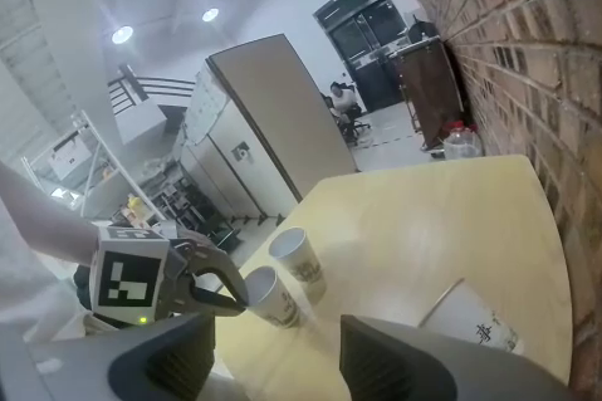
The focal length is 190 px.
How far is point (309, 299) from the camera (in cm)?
30.5
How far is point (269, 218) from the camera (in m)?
2.682
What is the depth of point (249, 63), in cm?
141.9
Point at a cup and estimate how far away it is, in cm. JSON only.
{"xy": [273, 304], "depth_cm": 25.2}
